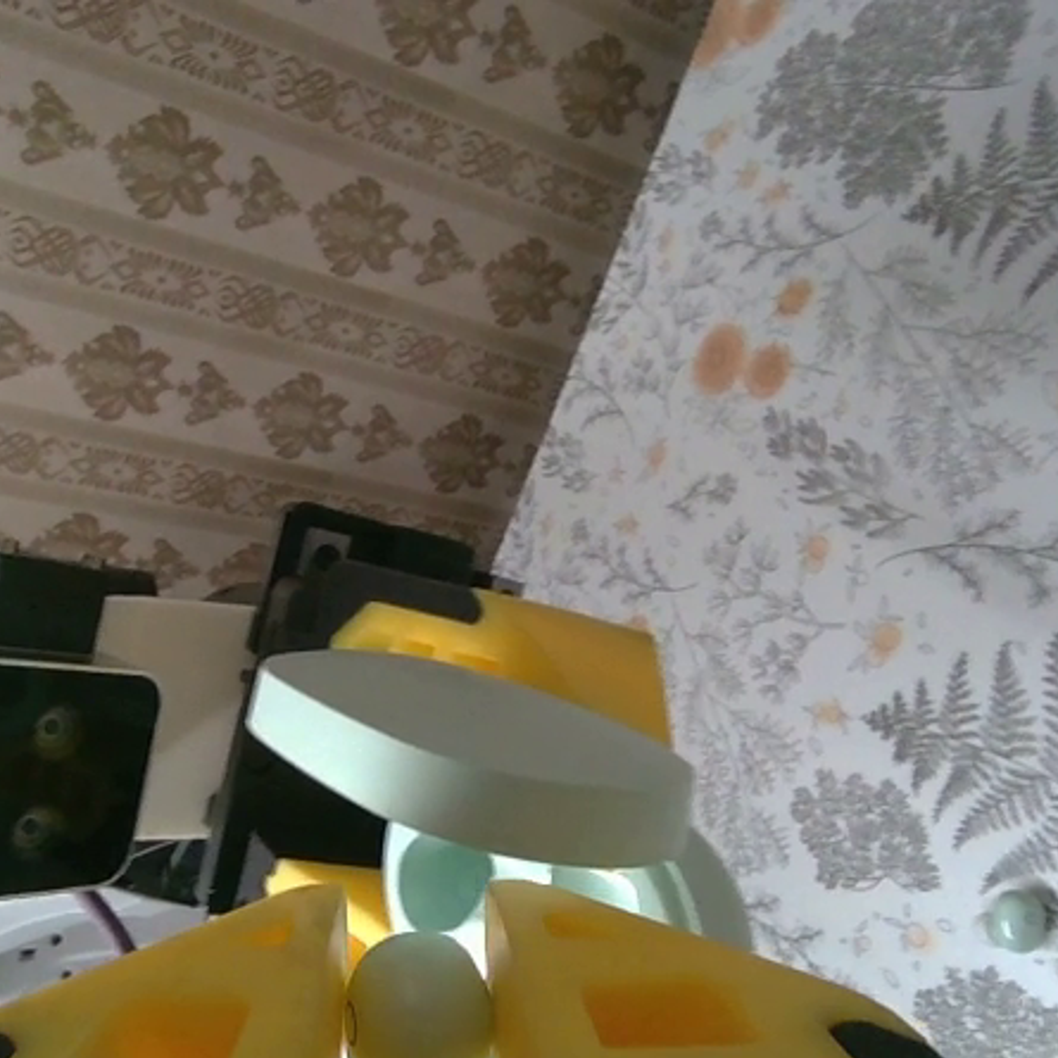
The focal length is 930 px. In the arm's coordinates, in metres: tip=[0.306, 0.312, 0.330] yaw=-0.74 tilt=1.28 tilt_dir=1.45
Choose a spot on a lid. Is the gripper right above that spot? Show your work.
Lid: at (469, 750)
Where the gripper would land: (418, 923)
Error right in the image ≈ 0.010 m
Error up in the image ≈ 0.016 m
Image right, in the arm's axes = (cos(yaw), sin(yaw)) = (cos(-0.74), sin(-0.74)) = (0.738, -0.674)
Image up, in the arm's axes = (-sin(yaw), cos(yaw)) = (0.674, 0.738)
Move = error right × image right + error up × image up = 0.010 × (0.738, -0.674) + 0.016 × (0.674, 0.738) = (0.018, 0.005) m
New position = tip + move = (0.306, 0.312) + (0.018, 0.005) = (0.324, 0.317) m
Distance to move = √(0.018² + 0.005²) = 0.019 m
Lined up (within 0.02 m)? 0.019 < 0.02, so yes
